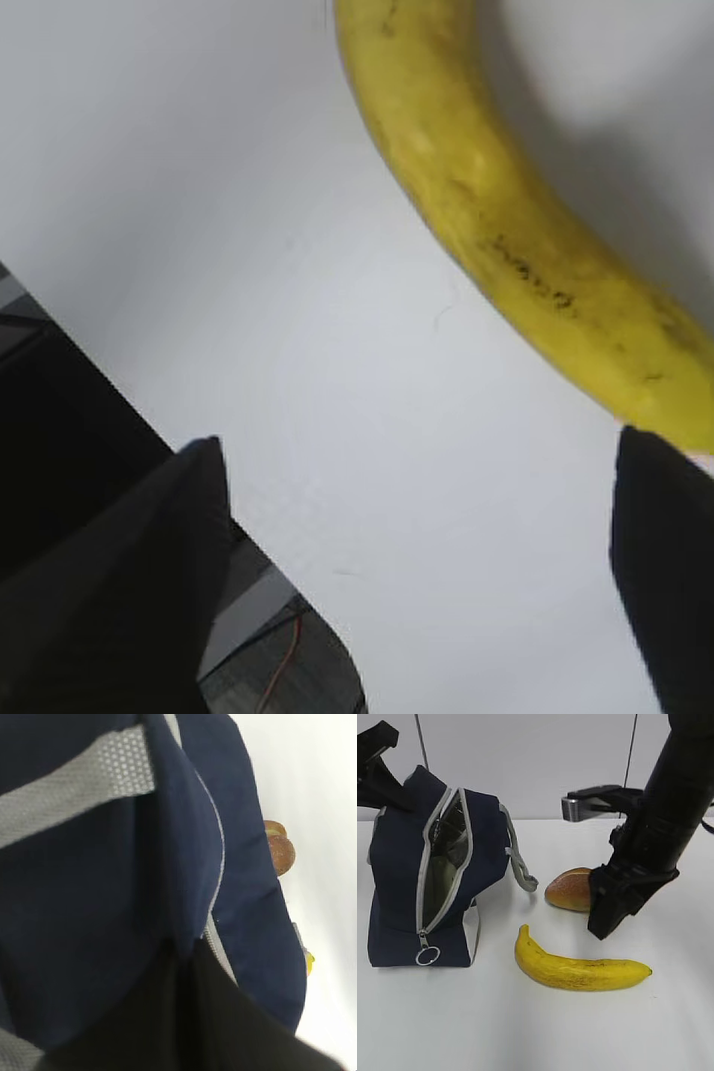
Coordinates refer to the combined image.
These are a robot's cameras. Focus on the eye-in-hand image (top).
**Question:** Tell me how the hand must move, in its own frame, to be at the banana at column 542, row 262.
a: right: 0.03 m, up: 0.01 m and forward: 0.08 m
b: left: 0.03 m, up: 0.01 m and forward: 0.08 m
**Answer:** a: right: 0.03 m, up: 0.01 m and forward: 0.08 m

